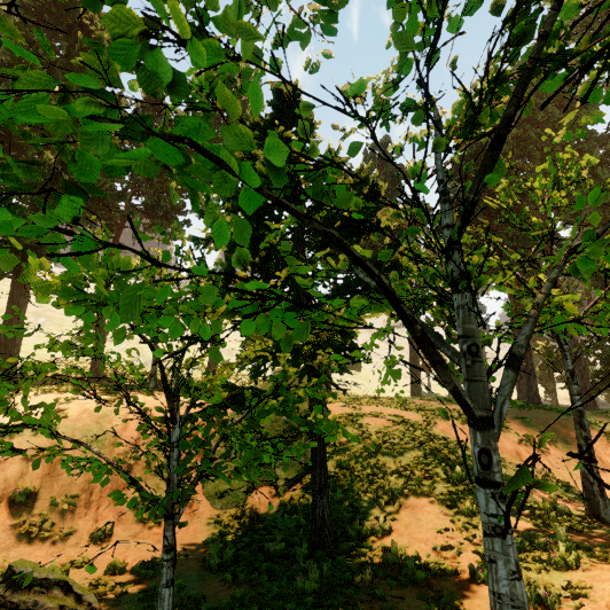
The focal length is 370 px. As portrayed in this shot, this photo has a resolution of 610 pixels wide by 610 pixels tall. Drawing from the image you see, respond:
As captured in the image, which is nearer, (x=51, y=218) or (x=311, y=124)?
(x=51, y=218)

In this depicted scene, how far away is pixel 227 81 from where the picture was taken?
4.40 m

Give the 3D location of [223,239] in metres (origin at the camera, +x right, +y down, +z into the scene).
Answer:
(-0.48, -0.39, 2.14)

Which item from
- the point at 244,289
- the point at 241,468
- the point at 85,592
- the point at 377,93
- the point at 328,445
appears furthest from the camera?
the point at 328,445

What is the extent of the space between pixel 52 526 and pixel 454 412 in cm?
1748

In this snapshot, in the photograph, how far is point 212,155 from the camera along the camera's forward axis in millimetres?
1772

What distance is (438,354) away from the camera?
2.34 metres

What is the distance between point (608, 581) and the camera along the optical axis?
6583 millimetres

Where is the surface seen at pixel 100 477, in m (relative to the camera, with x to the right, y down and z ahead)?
(-1.53, 1.28, 2.83)

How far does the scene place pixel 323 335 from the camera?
842 centimetres

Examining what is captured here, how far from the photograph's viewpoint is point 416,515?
10.7 meters

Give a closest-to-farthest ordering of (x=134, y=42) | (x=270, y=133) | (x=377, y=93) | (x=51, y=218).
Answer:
1. (x=134, y=42)
2. (x=51, y=218)
3. (x=270, y=133)
4. (x=377, y=93)

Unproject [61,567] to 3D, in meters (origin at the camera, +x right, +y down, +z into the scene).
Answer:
(-5.53, 5.91, 8.72)

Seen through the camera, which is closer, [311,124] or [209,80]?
[209,80]

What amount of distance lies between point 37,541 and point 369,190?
1308 centimetres

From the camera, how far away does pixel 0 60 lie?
73.0ft

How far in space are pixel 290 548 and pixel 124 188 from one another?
23.3 meters

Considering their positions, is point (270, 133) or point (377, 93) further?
point (377, 93)

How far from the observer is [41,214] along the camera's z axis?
1729 millimetres

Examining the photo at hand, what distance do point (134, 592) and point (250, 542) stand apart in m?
3.35

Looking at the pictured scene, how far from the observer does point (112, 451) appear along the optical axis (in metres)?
12.9

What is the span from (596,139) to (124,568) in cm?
4364

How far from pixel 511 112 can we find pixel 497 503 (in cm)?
253
